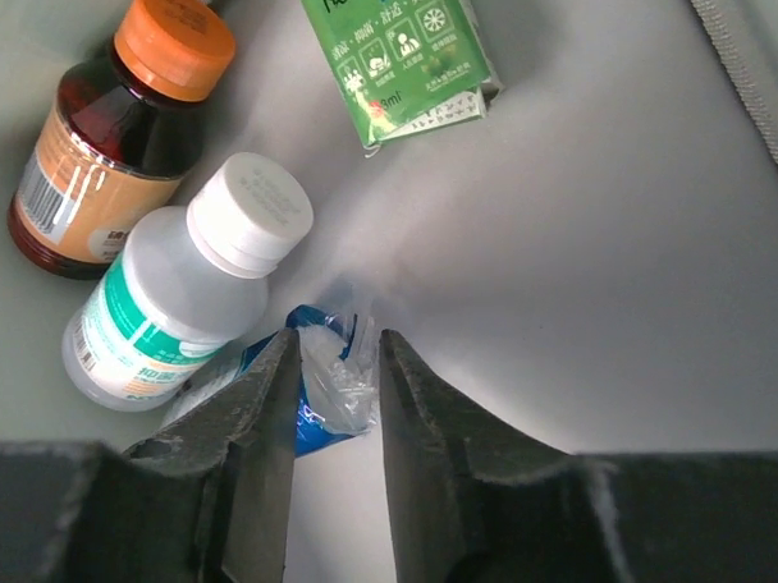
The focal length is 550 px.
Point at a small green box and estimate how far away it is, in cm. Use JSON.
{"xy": [390, 14], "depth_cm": 11.5}
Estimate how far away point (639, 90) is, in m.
0.11
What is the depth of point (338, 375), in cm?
15.5
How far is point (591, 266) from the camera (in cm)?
12.5
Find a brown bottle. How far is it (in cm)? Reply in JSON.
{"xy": [115, 154], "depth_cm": 15.5}
